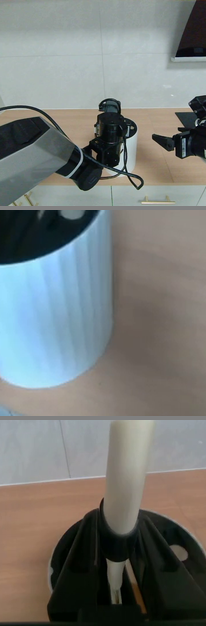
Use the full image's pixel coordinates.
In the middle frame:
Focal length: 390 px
Could you estimate how far the holder seen at (x=47, y=296) is from the camera (centimeters)? Answer: 31 cm
Depth estimate for the spot at (x=179, y=289), please. [centimeters] Answer: 52 cm
Checking: how far is the spot at (x=133, y=367) from my camera right now (centimeters)? Answer: 45 cm
Give the 3D distance separating the holder seen at (x=47, y=296) and the spot at (x=59, y=413). [centimeters] Answer: 16 cm
Relative to the camera, is the spot at (x=8, y=360) farther off than the spot at (x=192, y=242)? (yes/no) Answer: no
what is distance of the spot at (x=59, y=413) to the camera
[centimeters] Answer: 42 cm
How far is the spot at (x=33, y=333) from where the picture was taken (centimeters)? Answer: 34 cm
What is the depth value of the spot at (x=57, y=276) (centimeters)? Answer: 30 cm
